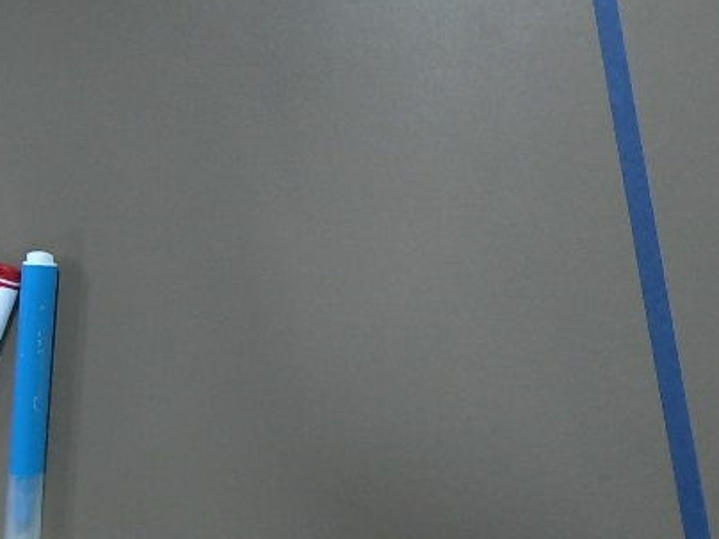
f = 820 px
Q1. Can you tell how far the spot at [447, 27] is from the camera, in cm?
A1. 36.7

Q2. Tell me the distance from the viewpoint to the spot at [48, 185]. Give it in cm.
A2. 36.7

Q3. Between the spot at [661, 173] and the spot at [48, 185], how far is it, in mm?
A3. 271

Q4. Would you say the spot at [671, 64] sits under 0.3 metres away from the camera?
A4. no

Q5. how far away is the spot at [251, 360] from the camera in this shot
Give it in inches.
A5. 14.2

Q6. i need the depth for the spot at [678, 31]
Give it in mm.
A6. 365

